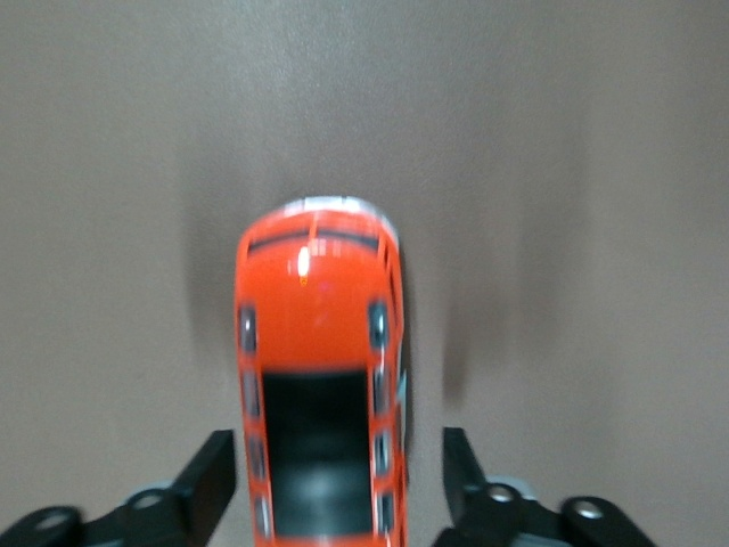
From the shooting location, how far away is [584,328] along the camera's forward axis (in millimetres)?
161

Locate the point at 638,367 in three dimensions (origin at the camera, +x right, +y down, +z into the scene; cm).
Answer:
(10.0, 3.3, 16.2)

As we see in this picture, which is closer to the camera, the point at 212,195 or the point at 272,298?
the point at 272,298

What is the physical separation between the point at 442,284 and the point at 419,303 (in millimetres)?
11

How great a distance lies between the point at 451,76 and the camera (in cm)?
15.0

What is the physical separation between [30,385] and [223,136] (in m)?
0.121

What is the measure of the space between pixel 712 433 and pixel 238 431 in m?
0.180

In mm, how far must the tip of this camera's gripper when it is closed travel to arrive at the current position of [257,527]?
39

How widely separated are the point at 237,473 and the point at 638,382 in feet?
0.513

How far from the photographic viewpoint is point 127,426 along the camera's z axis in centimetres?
16.9

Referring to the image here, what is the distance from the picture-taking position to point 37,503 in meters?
0.174

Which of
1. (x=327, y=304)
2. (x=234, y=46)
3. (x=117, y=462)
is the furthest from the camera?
(x=117, y=462)

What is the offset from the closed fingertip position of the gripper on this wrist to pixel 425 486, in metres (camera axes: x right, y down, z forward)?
(0.033, 0.018, 0.006)

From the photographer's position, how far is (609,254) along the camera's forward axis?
15.7 centimetres

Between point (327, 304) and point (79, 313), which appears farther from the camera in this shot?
point (79, 313)

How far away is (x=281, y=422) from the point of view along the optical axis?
0.132 m

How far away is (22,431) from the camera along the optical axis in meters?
0.170

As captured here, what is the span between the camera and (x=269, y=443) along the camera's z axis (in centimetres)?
13.4

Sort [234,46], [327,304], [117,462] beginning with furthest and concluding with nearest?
[117,462], [234,46], [327,304]

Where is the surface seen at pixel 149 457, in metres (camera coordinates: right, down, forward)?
(-0.085, 0.070, 0.170)

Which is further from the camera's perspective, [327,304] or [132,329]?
[132,329]

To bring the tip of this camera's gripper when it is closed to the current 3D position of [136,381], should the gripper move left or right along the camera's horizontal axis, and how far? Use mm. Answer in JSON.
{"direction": "left", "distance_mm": 78}

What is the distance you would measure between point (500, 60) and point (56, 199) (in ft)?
0.539

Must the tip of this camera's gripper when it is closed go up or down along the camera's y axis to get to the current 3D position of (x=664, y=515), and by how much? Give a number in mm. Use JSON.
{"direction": "down", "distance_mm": 30}

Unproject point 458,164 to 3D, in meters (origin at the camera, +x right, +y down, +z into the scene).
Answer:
(0.031, -0.040, 0.154)

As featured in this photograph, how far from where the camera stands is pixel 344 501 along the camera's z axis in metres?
0.134
